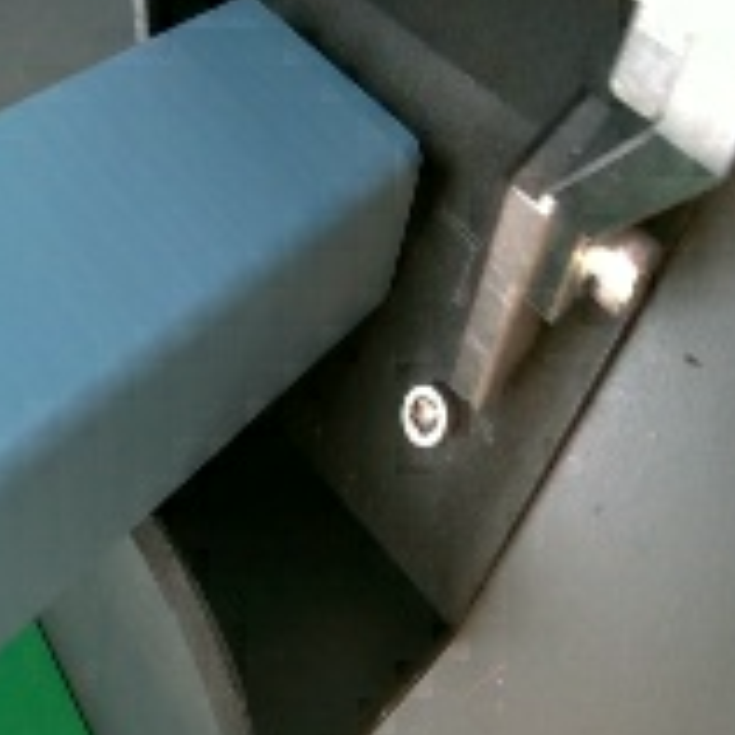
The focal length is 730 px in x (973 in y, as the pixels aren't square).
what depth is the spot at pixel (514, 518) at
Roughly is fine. The camera is 15 cm from the spot at pixel (514, 518).
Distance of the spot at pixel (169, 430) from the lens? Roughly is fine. Looks like 11 cm.
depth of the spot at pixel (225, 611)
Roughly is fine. Roughly 11 cm.
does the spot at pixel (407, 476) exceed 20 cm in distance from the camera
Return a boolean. false
